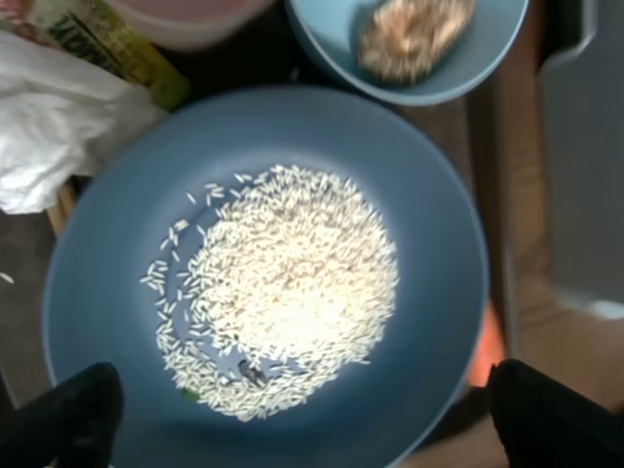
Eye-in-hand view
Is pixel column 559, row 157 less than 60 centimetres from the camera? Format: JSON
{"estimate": true}
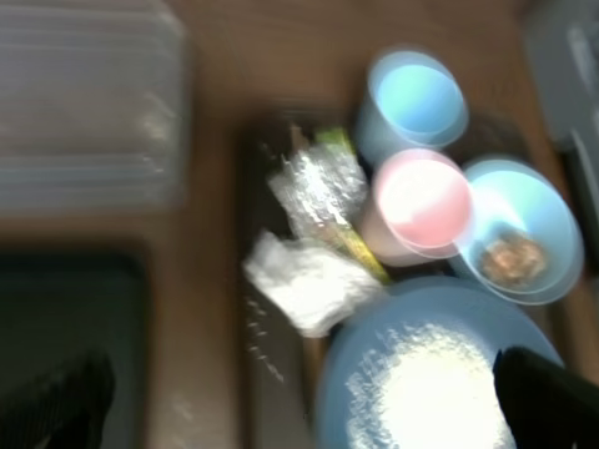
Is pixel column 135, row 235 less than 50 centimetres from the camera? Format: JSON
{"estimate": true}
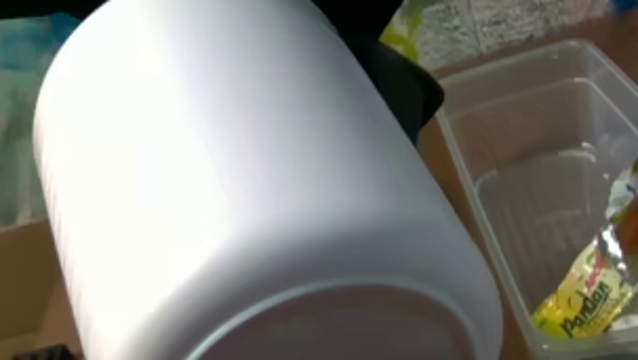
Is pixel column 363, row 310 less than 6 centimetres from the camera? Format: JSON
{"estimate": false}
